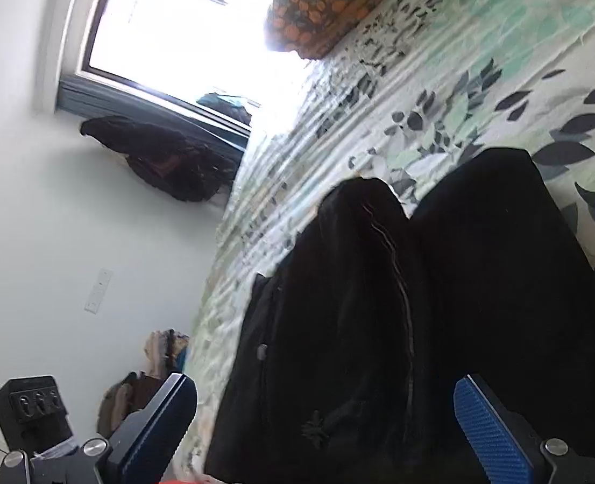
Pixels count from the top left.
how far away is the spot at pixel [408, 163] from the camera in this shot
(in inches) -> 12.4 inches
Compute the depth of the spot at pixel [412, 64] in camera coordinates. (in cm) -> 42.4 centimetres
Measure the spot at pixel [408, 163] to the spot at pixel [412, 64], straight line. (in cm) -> 22.5 centimetres
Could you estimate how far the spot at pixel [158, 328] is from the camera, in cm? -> 206.3 centimetres
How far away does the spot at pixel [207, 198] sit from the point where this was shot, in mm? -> 2795 millimetres
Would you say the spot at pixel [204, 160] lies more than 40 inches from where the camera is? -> Yes
